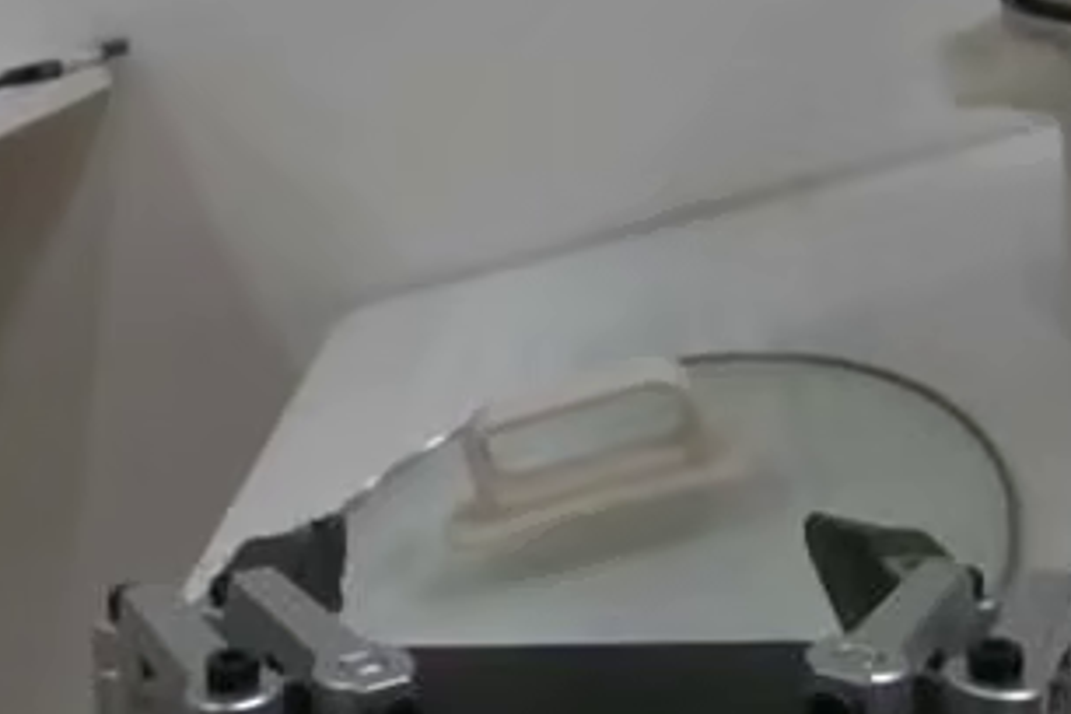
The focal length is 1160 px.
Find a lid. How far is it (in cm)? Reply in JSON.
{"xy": [831, 435], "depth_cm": 45.6}
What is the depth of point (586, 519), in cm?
45.6
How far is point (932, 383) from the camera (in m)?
0.47
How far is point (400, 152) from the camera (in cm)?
77.0
